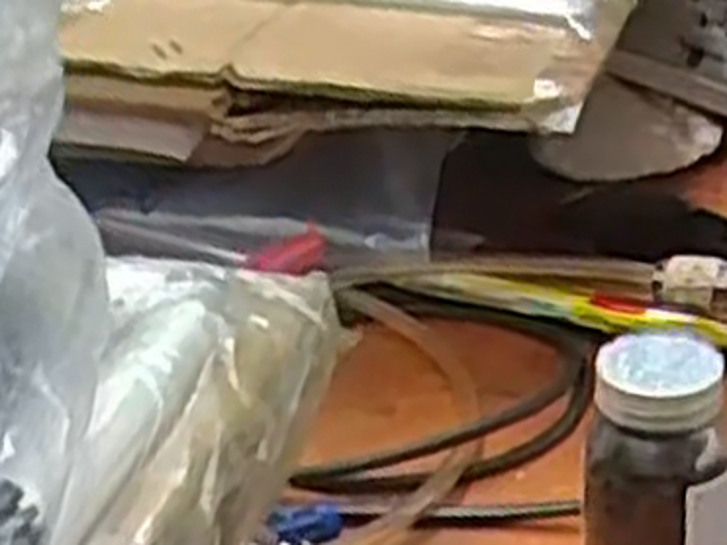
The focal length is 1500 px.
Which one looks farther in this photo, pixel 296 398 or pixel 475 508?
pixel 475 508

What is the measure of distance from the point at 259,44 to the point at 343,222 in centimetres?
9.7

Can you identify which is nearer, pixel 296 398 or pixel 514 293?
pixel 296 398

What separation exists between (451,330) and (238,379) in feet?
1.084

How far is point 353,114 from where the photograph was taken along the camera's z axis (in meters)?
0.634

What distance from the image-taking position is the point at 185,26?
27.79 inches

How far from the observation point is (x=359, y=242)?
0.696m

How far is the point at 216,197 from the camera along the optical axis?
72.5 cm

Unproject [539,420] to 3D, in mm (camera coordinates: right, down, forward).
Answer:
(69, 58, 585)

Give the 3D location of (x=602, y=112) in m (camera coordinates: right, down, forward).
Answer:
(0.137, -0.091, 0.844)

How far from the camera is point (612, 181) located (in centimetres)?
84.3

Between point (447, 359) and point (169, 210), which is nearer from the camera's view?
point (447, 359)

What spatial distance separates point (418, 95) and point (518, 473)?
0.164 metres

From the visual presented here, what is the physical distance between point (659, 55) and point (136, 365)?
1.927 feet

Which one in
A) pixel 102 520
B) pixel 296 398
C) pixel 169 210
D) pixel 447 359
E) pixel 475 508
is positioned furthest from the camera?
pixel 169 210

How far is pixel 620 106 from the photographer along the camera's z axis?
0.846 m

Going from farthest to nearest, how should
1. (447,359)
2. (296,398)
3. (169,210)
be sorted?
1. (169,210)
2. (447,359)
3. (296,398)

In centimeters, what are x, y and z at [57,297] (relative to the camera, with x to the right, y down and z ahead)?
(-6.3, 0.5, 31.7)

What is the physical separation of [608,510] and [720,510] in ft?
0.117

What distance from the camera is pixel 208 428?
33.5cm

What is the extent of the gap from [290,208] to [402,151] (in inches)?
2.47

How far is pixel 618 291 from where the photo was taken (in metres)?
0.647

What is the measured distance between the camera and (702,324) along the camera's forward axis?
2.080 ft
